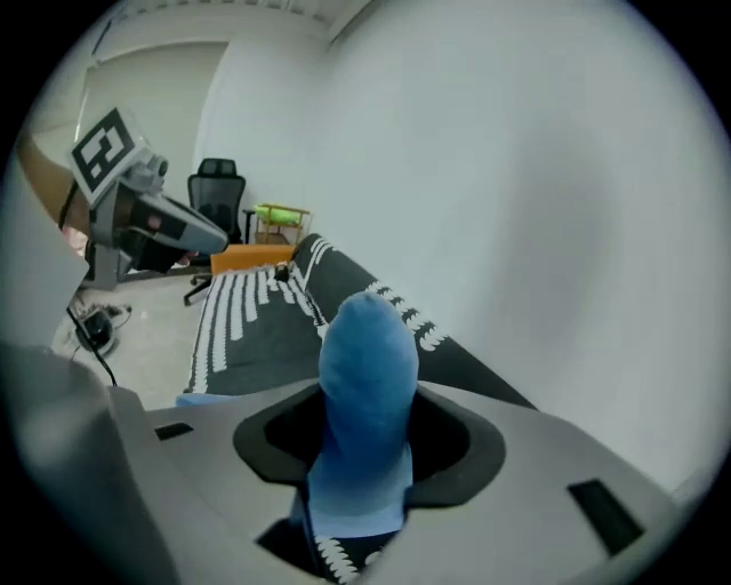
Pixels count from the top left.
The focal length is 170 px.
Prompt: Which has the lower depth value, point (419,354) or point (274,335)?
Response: point (419,354)

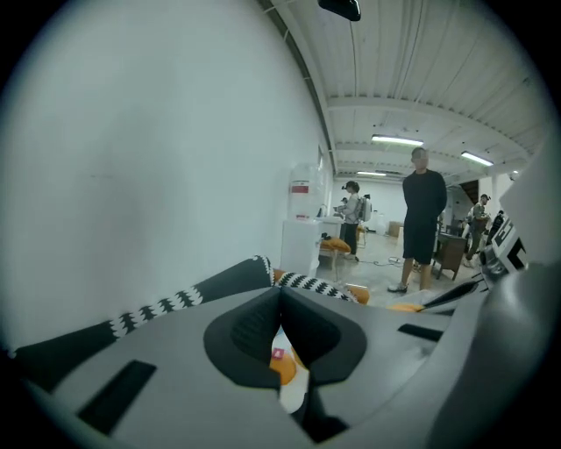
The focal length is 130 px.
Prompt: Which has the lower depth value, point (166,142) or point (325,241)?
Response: point (166,142)

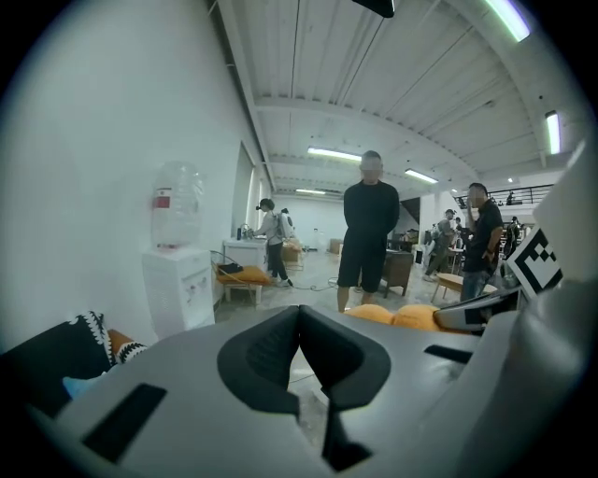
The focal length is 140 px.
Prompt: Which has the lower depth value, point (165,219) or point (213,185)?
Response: point (165,219)

